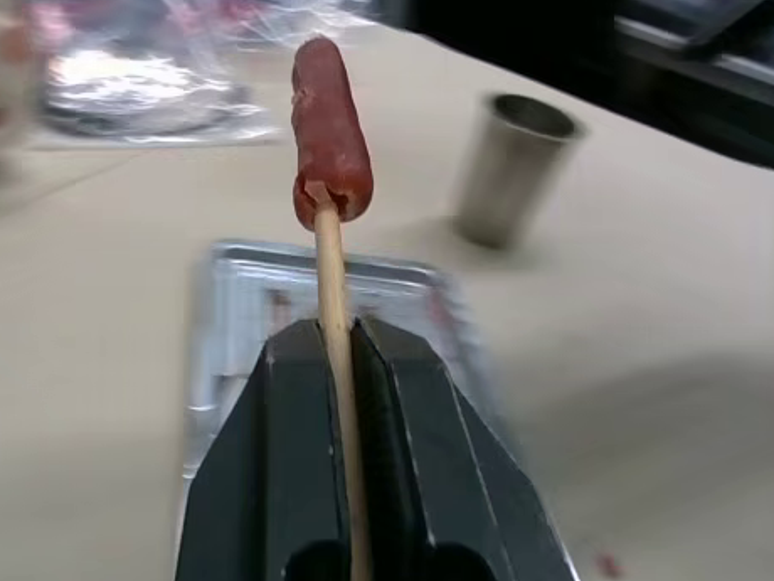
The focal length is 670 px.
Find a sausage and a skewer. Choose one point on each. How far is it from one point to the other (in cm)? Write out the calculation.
Sausage: at (328, 130), depth ≈ 13.1 cm
Skewer: at (335, 288), depth ≈ 10.1 cm
Difference in the image plane ≈ 3.2 cm
Depth difference = 13.1 - 10.1 = 3.0 cm
Straight-line distance = √(difference in the image plane² + depth difference²) = √(3.2² + 3.0²) = 4.4 cm
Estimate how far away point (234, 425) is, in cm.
7.3
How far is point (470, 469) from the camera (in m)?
0.065
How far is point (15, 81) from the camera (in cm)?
33.1
